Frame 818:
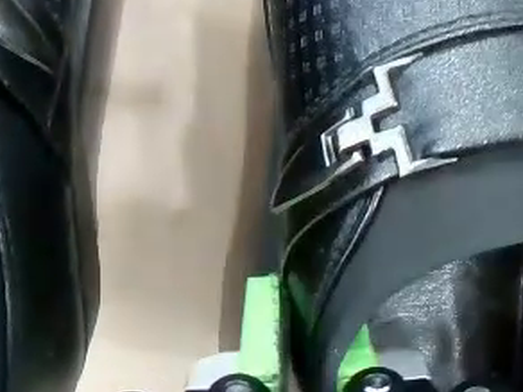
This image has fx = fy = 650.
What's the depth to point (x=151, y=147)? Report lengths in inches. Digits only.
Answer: 10.8
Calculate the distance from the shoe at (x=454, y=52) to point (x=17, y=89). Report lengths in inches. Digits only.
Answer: 3.4
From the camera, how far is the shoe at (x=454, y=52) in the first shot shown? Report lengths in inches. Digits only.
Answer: 4.7
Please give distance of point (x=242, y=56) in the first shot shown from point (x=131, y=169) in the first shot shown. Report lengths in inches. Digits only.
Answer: 2.7
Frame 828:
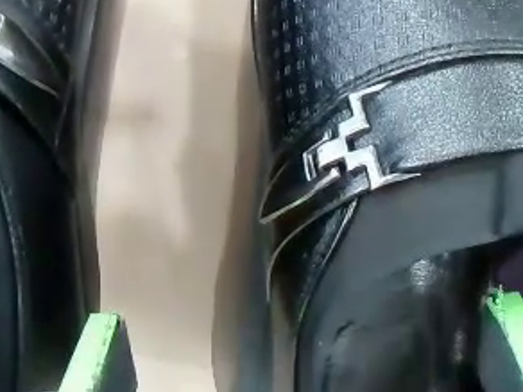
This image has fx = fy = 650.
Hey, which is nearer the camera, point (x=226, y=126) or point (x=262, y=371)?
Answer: point (x=262, y=371)
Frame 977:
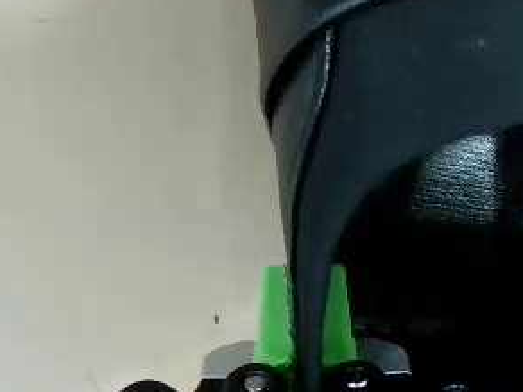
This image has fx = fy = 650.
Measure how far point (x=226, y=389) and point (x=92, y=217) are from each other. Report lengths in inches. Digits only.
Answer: 4.0
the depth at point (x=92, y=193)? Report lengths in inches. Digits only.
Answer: 7.5
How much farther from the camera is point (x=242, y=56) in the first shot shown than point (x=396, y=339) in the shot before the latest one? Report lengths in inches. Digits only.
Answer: 3.4
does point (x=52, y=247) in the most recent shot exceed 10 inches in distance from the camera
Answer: No
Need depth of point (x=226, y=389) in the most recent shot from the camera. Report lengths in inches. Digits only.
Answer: 4.2
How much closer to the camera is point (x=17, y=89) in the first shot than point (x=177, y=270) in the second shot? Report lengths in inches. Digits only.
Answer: 6.7
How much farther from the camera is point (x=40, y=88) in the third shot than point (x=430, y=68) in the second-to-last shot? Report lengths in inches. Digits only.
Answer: 1.4
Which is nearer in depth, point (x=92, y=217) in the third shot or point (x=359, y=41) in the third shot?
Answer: point (x=359, y=41) in the third shot
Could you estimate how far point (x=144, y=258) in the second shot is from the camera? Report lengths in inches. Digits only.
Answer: 11.5
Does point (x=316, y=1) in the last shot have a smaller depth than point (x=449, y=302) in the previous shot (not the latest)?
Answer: Yes
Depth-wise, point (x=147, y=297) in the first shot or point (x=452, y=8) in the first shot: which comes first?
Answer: point (x=452, y=8) in the first shot
